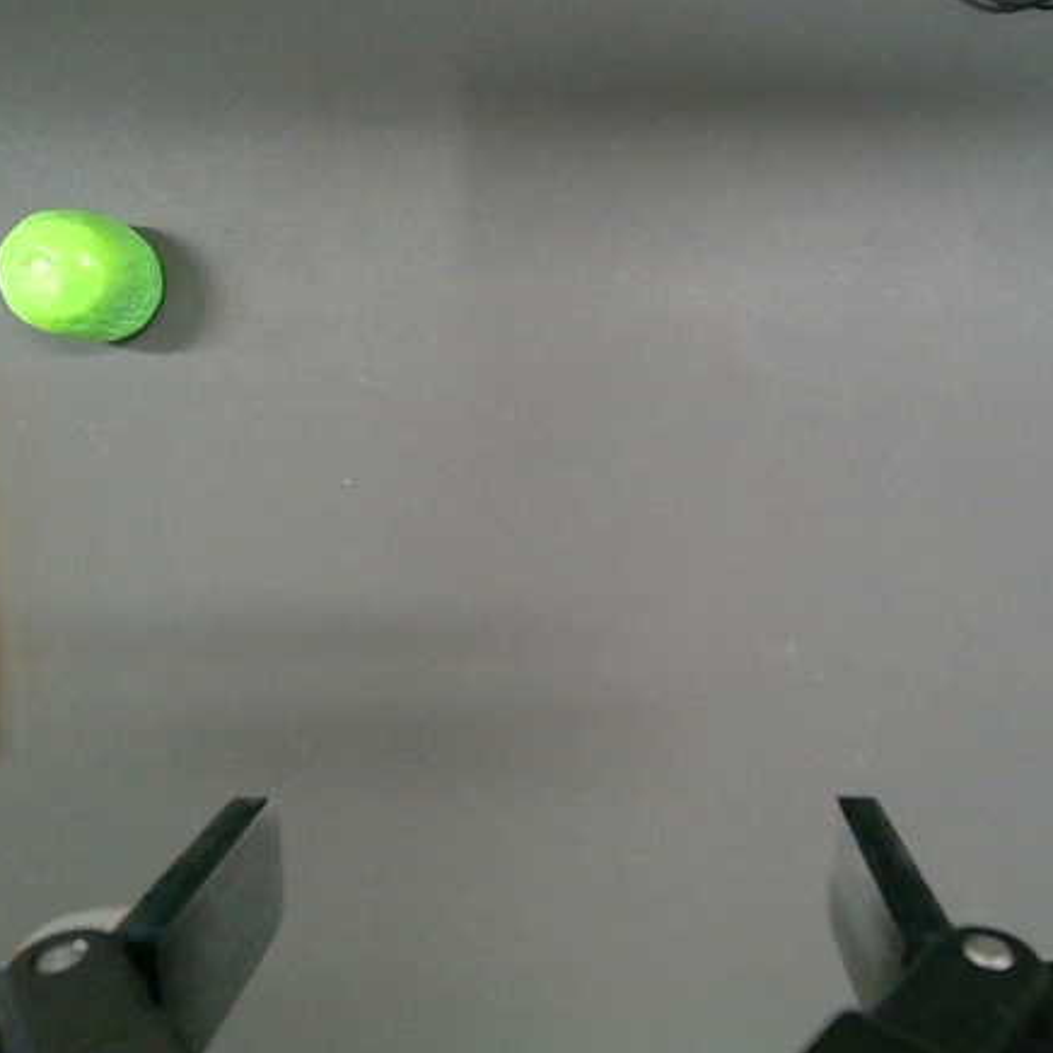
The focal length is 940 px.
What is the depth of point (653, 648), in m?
0.581
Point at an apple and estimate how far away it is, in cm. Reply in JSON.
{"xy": [78, 278], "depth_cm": 49.6}
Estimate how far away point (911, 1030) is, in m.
0.086
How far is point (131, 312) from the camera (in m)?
0.534
